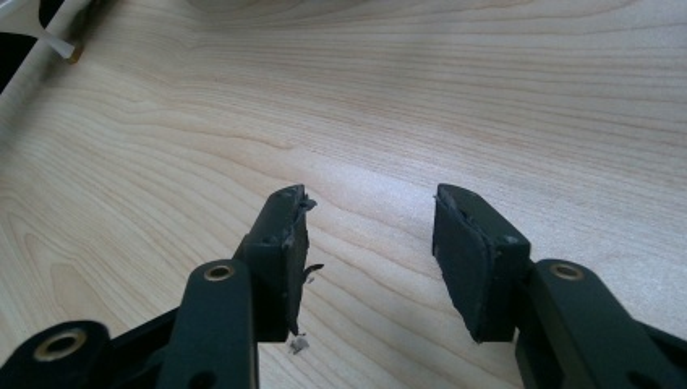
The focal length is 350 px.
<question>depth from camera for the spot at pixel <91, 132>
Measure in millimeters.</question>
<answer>approx. 281 millimeters</answer>
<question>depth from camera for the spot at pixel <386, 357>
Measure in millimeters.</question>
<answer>approx. 120 millimeters</answer>
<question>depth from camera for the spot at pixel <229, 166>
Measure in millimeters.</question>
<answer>approx. 191 millimeters</answer>
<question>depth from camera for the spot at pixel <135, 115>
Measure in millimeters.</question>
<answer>approx. 258 millimeters</answer>
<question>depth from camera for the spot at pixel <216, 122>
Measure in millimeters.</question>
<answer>approx. 210 millimeters</answer>
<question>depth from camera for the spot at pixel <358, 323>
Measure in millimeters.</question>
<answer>approx. 128 millimeters</answer>
